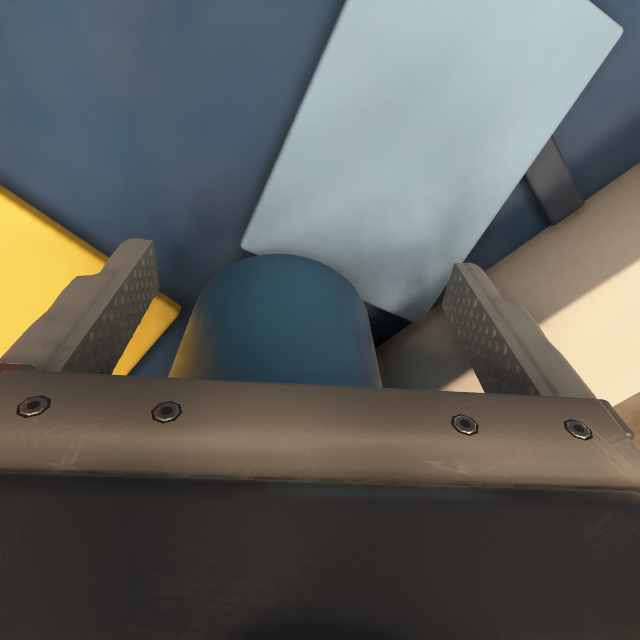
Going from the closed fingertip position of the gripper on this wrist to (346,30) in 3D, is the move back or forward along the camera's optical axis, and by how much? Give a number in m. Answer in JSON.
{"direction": "back", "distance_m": 0.023}

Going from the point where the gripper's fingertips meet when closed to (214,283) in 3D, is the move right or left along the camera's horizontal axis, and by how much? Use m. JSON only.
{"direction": "left", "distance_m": 0.037}

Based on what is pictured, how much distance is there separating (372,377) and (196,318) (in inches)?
2.65

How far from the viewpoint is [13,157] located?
0.158m

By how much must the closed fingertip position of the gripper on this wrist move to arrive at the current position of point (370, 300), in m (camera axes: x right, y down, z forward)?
(0.028, 0.009, 0.028)

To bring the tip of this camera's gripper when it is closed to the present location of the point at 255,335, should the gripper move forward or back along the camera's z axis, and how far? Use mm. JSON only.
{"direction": "back", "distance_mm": 34}

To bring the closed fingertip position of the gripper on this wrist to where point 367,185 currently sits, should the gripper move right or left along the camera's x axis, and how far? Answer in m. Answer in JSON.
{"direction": "right", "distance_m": 0.024}

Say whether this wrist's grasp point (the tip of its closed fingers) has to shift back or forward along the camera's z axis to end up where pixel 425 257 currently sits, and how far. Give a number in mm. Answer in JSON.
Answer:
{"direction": "forward", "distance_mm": 19}

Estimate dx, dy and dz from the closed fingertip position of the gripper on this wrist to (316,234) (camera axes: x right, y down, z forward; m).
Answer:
(0.004, -0.017, 0.010)

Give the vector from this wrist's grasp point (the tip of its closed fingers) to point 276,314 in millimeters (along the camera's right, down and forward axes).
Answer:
(-9, 16, -25)

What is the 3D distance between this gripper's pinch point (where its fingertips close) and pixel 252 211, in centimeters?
3.7

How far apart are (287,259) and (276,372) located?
0.065m

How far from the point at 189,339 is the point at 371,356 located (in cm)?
6.4

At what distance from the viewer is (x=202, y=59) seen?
0.147 meters

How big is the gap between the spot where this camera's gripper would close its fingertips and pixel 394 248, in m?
0.042

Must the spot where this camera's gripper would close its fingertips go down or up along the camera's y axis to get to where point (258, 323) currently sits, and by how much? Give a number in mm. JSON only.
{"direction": "down", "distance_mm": 18}

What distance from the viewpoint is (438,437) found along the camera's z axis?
71mm

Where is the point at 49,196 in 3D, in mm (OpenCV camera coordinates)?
(-105, -48, 165)

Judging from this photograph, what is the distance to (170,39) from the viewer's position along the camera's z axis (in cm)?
14.4

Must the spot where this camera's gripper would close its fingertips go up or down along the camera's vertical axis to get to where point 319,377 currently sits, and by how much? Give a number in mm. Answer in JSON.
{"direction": "down", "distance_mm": 33}
